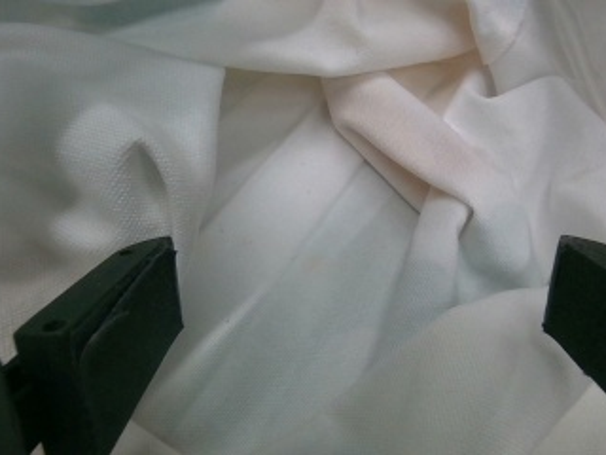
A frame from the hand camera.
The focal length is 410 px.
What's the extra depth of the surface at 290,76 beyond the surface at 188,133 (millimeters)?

82 mm

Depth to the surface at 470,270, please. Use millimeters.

155 mm

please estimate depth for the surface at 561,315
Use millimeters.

84 mm

